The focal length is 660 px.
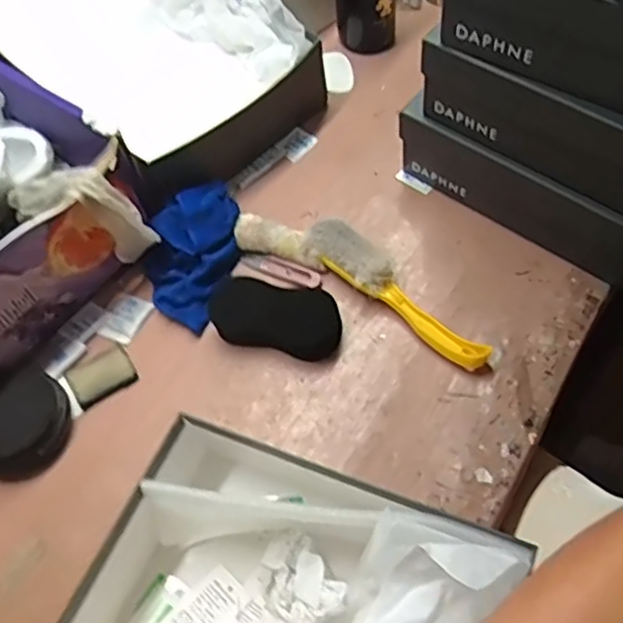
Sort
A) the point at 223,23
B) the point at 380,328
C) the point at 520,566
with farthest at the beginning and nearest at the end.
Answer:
1. the point at 223,23
2. the point at 380,328
3. the point at 520,566

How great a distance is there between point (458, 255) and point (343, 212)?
14.0cm

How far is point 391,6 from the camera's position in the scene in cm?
81.3

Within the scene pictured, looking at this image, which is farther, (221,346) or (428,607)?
(221,346)

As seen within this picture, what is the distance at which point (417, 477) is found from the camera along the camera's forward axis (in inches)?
23.33

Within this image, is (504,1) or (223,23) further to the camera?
(223,23)

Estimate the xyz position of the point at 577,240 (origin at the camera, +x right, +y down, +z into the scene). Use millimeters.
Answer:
(270, -72, 646)

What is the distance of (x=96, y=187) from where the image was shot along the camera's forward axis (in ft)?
2.027

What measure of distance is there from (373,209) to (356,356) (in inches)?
7.21

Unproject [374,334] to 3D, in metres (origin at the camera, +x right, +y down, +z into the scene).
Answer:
(0.065, 0.023, 0.669)

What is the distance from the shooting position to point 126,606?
1.847ft

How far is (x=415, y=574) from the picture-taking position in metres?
0.444

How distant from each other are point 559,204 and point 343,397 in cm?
28.4

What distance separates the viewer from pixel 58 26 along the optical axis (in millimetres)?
808

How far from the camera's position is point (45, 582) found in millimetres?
585

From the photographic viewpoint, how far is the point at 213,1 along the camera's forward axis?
31.73 inches

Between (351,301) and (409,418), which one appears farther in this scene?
(351,301)

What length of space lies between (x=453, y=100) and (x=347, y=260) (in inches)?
7.43

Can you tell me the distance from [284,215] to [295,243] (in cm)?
6.9

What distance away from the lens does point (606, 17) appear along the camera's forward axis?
0.473 m

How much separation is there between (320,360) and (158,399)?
0.158 meters

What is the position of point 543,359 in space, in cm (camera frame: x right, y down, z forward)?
(22.7, 4.7, 62.7)

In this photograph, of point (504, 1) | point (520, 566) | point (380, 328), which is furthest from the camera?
point (380, 328)
